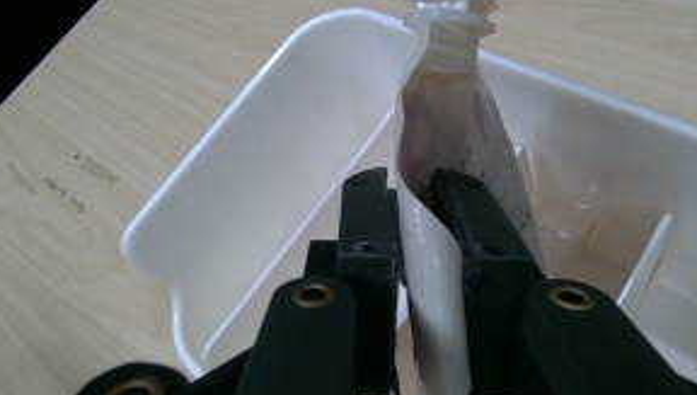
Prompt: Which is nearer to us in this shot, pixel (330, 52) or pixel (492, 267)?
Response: pixel (492, 267)

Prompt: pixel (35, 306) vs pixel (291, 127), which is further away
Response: pixel (35, 306)

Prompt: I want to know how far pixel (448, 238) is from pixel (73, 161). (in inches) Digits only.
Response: 13.3

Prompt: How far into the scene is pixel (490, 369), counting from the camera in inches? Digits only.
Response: 3.1

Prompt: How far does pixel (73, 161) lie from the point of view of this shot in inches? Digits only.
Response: 13.9

